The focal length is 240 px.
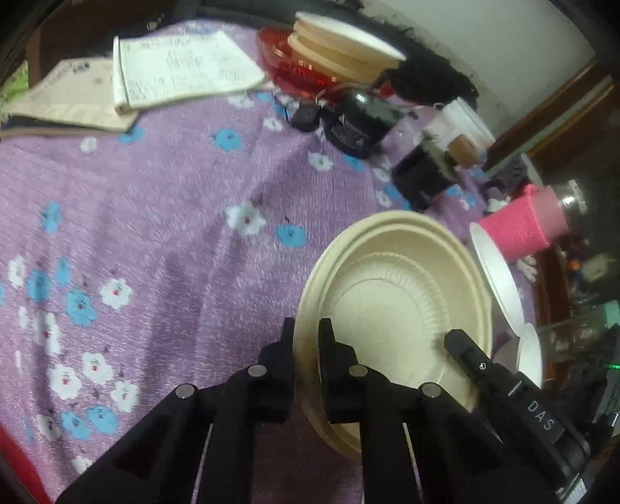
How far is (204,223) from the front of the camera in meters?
0.134

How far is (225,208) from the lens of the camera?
14.2 centimetres

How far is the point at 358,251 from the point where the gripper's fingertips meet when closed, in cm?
5.0

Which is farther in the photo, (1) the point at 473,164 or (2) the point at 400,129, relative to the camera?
(2) the point at 400,129

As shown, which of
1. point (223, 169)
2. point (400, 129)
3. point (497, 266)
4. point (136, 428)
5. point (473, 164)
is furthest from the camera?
point (400, 129)

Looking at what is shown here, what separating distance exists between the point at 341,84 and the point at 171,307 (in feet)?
0.790

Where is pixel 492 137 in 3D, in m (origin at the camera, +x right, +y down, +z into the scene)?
(0.263, -0.177, 0.225)

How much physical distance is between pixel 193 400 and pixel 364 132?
232 mm

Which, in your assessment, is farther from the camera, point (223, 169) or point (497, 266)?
point (497, 266)

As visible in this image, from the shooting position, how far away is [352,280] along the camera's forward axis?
14.7 centimetres

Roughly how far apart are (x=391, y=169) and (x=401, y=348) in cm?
19.2

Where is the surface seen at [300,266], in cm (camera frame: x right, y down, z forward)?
(-0.4, 0.2, 15.1)

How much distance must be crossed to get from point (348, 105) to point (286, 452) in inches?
10.65

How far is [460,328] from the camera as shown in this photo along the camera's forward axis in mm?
149

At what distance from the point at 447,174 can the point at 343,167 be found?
0.352 feet

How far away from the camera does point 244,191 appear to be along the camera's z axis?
5.94 inches

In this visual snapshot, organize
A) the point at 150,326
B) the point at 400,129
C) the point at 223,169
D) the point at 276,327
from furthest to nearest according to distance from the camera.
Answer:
the point at 400,129, the point at 223,169, the point at 276,327, the point at 150,326

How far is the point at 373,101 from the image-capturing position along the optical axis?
0.612 ft

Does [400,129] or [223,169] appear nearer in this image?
[223,169]

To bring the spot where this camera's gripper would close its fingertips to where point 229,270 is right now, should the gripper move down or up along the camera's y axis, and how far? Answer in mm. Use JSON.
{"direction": "up", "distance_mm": 30}

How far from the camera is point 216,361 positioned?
11.2 cm

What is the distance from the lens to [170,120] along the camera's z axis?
0.151m

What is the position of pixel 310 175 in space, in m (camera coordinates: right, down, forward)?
(0.003, -0.071, 0.186)

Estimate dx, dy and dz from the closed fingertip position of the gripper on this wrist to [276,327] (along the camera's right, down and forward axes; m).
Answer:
(-0.017, 0.002, 0.002)

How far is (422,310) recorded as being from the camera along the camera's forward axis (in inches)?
6.24

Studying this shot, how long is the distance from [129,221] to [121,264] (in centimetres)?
2.8

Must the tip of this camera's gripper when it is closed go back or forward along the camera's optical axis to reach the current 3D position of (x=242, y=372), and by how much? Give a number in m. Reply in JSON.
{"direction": "back", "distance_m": 0.054}
